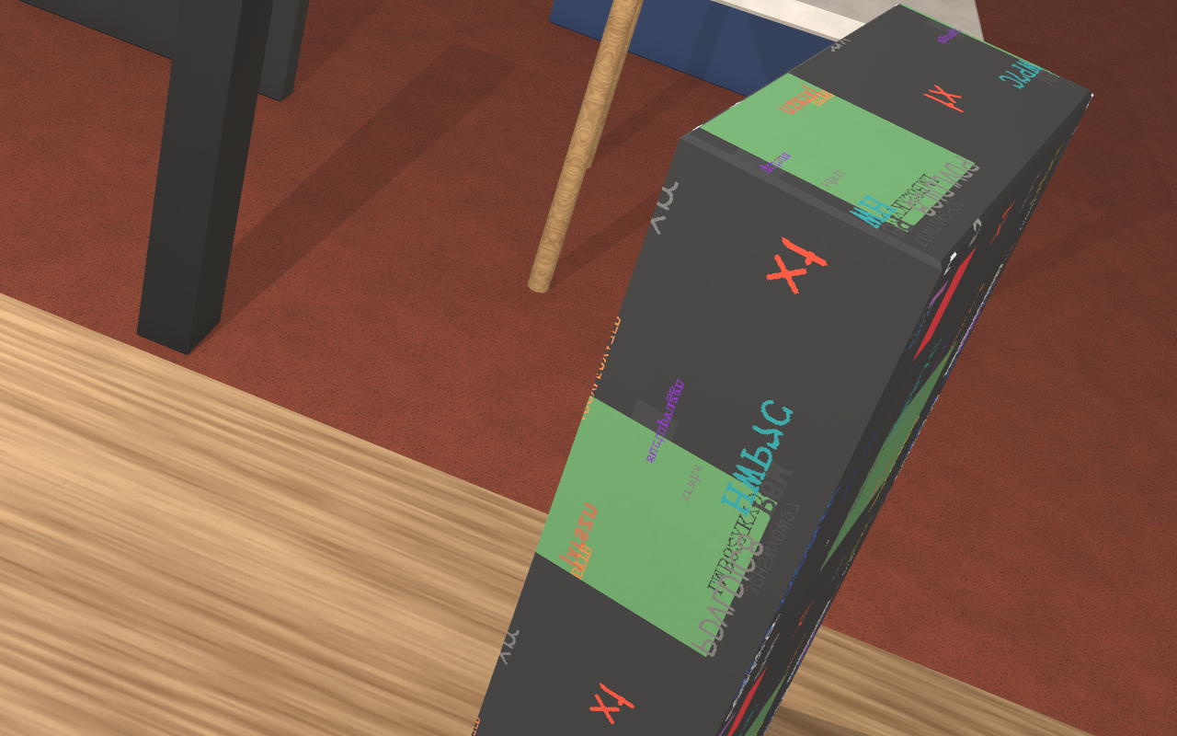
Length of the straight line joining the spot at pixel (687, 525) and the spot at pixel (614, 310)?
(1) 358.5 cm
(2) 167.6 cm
2
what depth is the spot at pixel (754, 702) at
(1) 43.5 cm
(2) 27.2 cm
2
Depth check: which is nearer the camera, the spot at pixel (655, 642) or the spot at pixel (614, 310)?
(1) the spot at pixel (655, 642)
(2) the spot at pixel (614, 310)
1
